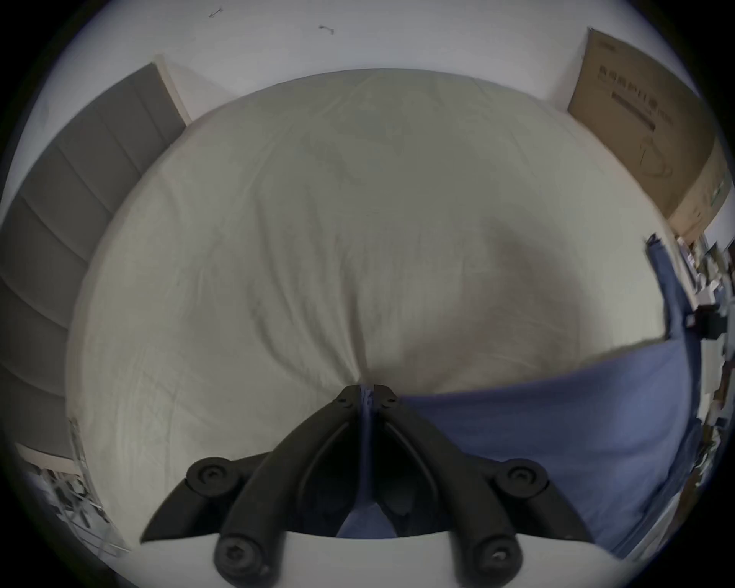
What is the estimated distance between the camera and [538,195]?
0.16 metres

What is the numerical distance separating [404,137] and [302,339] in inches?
9.03

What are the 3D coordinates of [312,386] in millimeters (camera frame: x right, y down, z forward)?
(-29, 48, 106)

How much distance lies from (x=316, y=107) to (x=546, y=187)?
358 millimetres

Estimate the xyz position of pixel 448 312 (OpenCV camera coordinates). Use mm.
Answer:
(45, 10, 117)

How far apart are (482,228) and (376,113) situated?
9.37 inches

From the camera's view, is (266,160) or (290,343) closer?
(290,343)

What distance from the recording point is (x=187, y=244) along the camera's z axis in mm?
156

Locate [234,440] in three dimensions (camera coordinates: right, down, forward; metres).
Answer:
(-0.079, 0.086, 0.093)

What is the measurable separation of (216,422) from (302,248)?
0.13 m

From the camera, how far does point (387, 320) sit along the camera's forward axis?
118 millimetres

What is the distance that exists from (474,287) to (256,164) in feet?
0.82

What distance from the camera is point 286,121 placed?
0.821 feet

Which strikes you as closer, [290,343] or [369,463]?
[369,463]

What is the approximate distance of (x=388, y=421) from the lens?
76 mm

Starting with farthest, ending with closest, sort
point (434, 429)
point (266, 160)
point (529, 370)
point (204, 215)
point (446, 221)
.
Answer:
1. point (266, 160)
2. point (204, 215)
3. point (446, 221)
4. point (529, 370)
5. point (434, 429)

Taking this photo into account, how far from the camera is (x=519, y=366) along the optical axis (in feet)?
0.33

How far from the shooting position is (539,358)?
101mm

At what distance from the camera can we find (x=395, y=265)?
131mm

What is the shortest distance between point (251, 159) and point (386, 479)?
12.41 inches

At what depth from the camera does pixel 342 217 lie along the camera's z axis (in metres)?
0.15

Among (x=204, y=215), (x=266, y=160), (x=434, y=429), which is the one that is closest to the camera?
(x=434, y=429)

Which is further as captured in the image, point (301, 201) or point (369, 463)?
point (301, 201)
